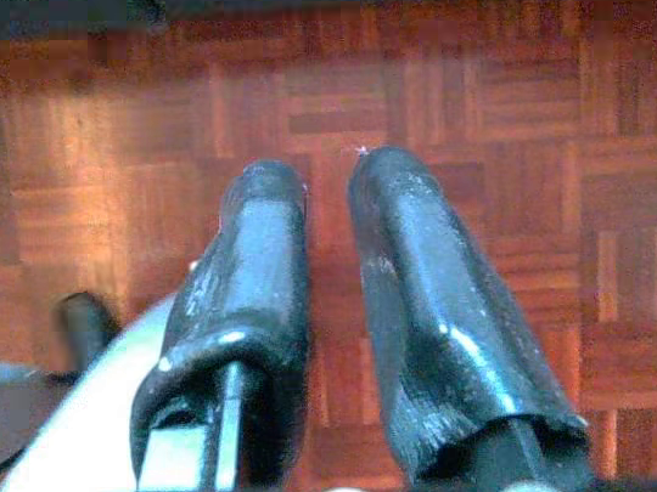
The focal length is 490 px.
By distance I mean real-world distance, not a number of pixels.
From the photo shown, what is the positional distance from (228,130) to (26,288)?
1.221 feet

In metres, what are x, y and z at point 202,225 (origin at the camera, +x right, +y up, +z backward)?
(-0.178, 0.029, -0.680)

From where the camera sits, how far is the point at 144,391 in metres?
0.067

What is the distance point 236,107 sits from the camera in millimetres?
655

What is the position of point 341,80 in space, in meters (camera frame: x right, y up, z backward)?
(0.016, 0.224, -0.654)

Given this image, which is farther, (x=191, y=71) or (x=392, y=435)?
(x=191, y=71)

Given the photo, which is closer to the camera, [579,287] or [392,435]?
[392,435]

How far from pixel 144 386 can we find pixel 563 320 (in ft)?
2.516

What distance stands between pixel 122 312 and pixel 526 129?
63.1 cm

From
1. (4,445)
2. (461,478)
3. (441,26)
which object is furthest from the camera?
(441,26)

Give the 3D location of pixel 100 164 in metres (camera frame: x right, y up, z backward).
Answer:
(-0.320, 0.114, -0.670)

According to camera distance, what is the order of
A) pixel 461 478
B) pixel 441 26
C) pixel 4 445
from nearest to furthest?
pixel 461 478 < pixel 4 445 < pixel 441 26

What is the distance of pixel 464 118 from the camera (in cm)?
67.3

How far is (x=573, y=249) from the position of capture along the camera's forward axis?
28.00 inches

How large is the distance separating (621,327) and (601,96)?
33.8cm

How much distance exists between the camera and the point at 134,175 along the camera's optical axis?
2.194 feet

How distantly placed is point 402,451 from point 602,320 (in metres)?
0.775

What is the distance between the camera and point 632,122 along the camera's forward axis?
0.681m

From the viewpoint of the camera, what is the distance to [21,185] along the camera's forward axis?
66.8 centimetres

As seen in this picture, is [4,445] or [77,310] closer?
[4,445]

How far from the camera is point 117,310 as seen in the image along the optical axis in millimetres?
701

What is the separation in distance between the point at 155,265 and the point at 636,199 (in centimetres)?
69.3

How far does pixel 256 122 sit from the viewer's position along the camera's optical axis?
659 mm
